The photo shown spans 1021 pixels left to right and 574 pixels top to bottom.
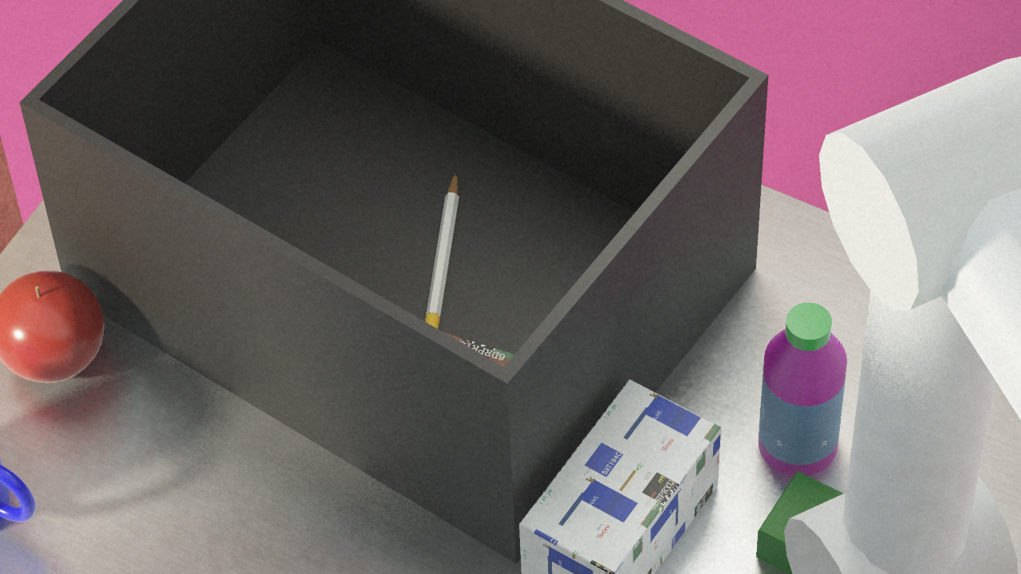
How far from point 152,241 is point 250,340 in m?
0.095

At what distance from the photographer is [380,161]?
7.553 feet

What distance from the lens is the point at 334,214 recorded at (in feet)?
7.462

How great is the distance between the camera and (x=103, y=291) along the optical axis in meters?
2.200

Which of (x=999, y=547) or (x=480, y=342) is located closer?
(x=999, y=547)

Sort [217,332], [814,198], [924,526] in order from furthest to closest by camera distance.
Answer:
[814,198]
[217,332]
[924,526]

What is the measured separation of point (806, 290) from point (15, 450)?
574 mm

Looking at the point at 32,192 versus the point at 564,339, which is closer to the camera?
the point at 564,339

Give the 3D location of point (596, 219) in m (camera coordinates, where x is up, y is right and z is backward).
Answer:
(0.049, 0.063, -2.265)

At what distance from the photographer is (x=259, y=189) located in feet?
7.513

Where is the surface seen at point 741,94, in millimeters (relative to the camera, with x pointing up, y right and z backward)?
(128, 153, -2052)

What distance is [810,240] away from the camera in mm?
2253

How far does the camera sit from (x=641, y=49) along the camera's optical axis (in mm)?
2114

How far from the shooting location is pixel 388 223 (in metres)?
2.268

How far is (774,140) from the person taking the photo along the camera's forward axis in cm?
308.3

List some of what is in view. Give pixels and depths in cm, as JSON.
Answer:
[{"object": "pencil", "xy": [443, 254], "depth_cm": 223.9}]

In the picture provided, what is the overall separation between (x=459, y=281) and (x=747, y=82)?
29.5 centimetres

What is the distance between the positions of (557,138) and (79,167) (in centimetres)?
37.3
